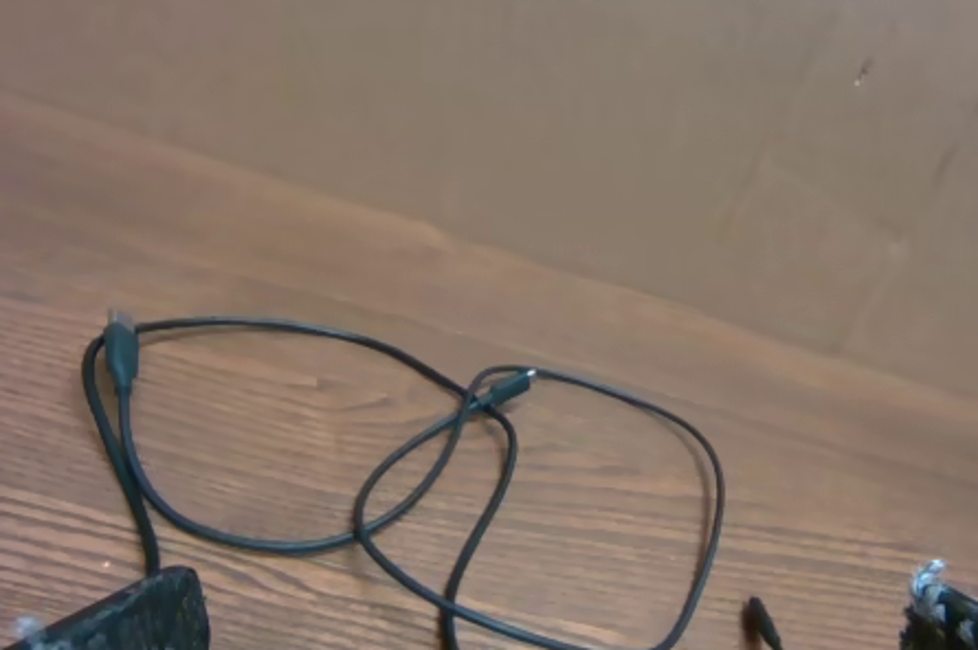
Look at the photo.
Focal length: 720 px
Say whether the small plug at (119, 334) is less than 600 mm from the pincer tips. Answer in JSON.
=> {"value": true}
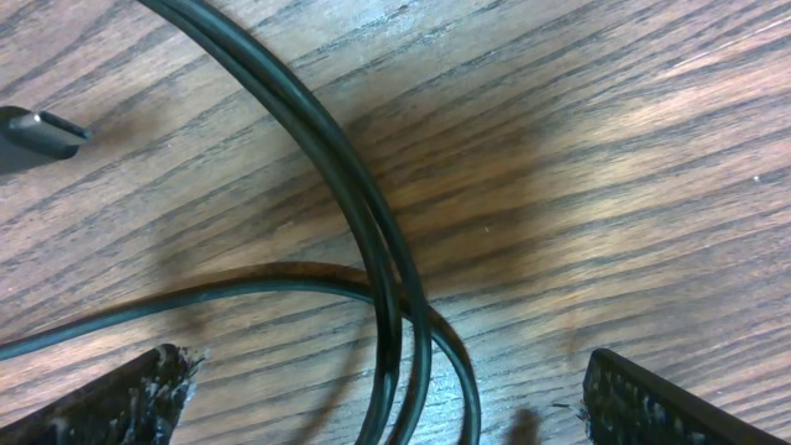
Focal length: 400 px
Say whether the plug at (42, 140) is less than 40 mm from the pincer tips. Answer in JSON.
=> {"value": false}
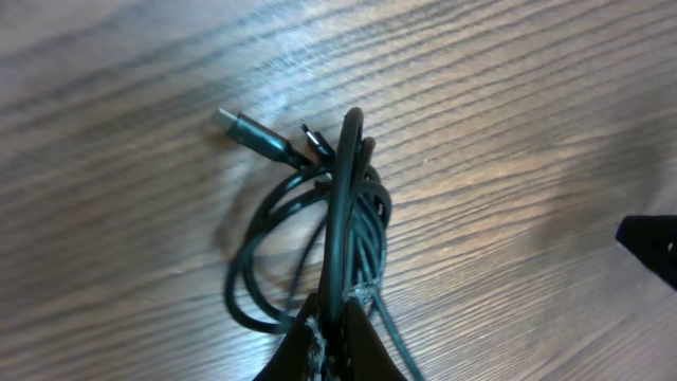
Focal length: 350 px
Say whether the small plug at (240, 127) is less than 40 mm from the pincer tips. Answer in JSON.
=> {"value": false}
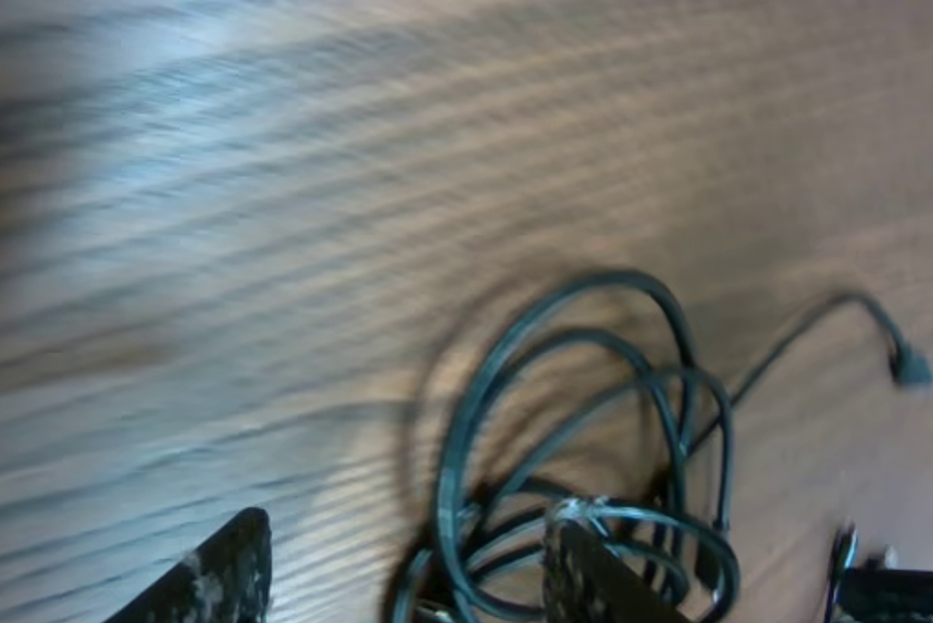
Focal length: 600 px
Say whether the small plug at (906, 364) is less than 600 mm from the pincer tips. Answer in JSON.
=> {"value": true}
